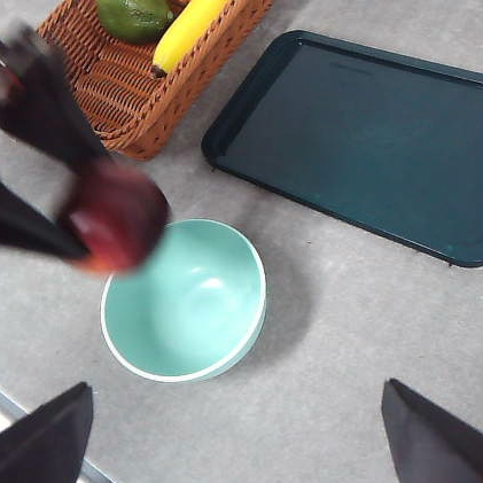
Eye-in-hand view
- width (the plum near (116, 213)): 4.4 cm.
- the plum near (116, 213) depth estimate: 23.6 cm.
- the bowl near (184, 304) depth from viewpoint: 39.6 cm.
